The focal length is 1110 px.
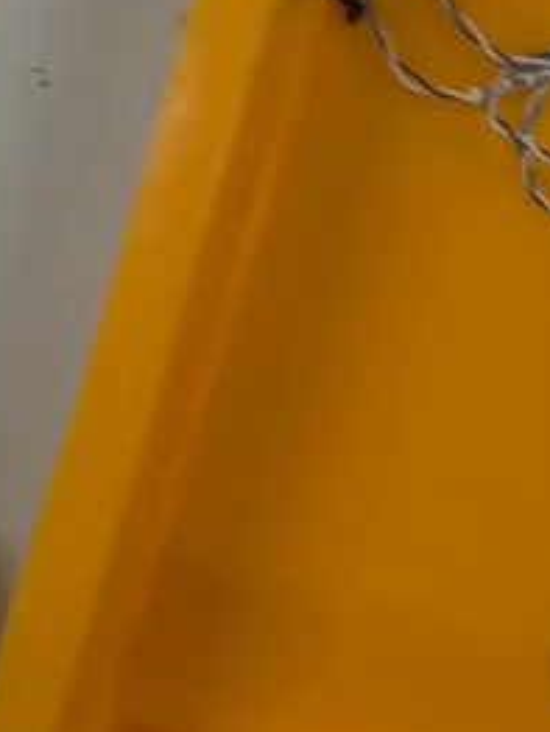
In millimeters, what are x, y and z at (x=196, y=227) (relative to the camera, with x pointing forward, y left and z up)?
(224, 15, 27)

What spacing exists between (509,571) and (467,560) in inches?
0.45

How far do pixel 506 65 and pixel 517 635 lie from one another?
144mm

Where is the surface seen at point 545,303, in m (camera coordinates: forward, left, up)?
(0.281, -0.069, 0.015)

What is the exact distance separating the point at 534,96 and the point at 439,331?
0.202 feet

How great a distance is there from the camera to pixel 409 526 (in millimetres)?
284

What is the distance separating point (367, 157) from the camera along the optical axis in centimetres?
28.3

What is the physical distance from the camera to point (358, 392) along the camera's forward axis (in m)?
0.284

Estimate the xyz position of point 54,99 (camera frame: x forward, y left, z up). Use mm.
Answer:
(289, 55, 66)

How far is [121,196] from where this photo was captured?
0.289 m

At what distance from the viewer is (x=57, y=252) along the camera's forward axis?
290 mm

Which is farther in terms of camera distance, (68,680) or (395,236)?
(395,236)

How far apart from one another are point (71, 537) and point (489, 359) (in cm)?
11.8

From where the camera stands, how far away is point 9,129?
28.9 cm

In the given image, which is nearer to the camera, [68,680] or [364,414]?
[68,680]

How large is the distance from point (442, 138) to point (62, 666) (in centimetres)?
15.7

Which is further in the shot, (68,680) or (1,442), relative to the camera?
(1,442)

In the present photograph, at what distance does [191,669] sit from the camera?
0.943 ft

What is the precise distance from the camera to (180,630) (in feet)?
0.943

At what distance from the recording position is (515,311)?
0.924 ft

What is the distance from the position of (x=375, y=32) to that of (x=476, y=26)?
0.97 inches
